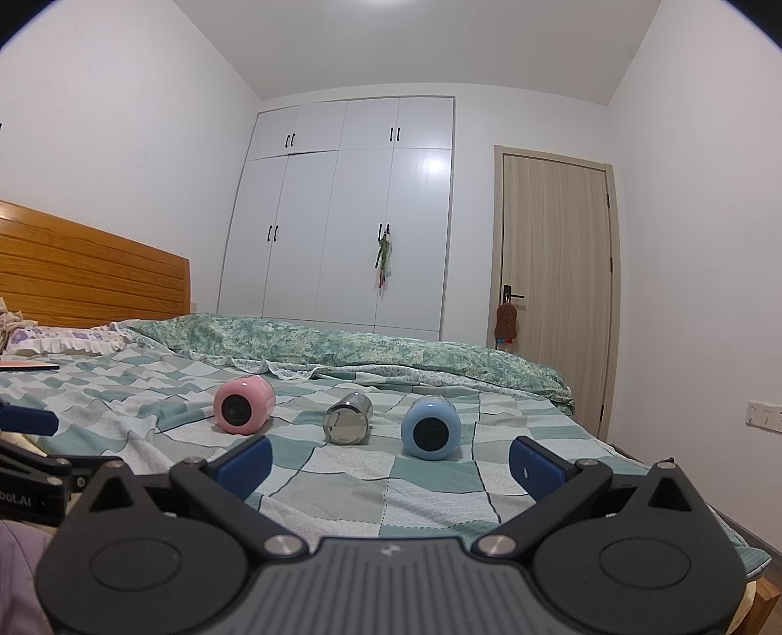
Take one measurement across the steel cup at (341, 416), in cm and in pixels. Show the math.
Actual size ≈ 6.3 cm
Opposite edges: (326, 413), (369, 423)
Size in pixels = √((369 - 326)² + (423 - 413)²) = 44 px
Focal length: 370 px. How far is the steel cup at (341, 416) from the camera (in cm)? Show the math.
Depth = focal length × actual size / size in pixels = 370 × 6.3 / 44 = 53.0 cm
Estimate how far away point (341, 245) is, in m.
2.469
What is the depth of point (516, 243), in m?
2.277
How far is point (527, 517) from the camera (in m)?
0.065
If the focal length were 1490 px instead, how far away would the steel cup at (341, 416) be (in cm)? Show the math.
Depth = focal length × actual size / size in pixels = 1490 × 6.3 / 44 = 213.3 cm
